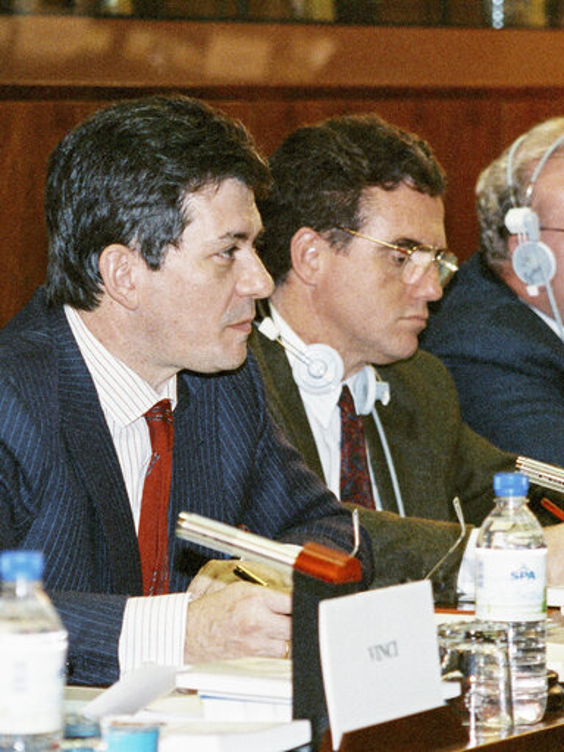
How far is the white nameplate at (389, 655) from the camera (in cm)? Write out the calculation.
Edge pixels: (429, 582), (335, 749)
Physical size across the line of sight ≈ 16.1 cm
Apparent size = √((429 - 335)² + (749 - 582)²) = 192 px
Focal length ≈ 4530 px
Depth = focal length · physical size / apparent size = 4530 · 16.1 / 192 = 379.9 cm
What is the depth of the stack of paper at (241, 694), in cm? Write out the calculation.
Edge pixels: (177, 687), (292, 687)
Physical size across the line of sight ≈ 9.7 cm
Apparent size = 292 - 177 = 115 px
Depth = focal length · physical size / apparent size = 4530 · 9.7 / 115 = 382.1 cm
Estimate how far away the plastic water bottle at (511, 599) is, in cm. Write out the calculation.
Edge pixels: (517, 472), (516, 726)
Physical size across the line of sight ≈ 22.2 cm
Apparent size = √((517 - 516)² + (726 - 472)²) = 254 px
Depth = focal length · physical size / apparent size = 4530 · 22.2 / 254 = 395.9 cm
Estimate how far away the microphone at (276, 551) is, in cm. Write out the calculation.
Edge pixels: (175, 528), (354, 572)
Physical size across the line of sight ≈ 15.5 cm
Apparent size = √((354 - 175)² + (572 - 528)²) = 184 px
Depth = focal length · physical size / apparent size = 4530 · 15.5 / 184 = 381.6 cm
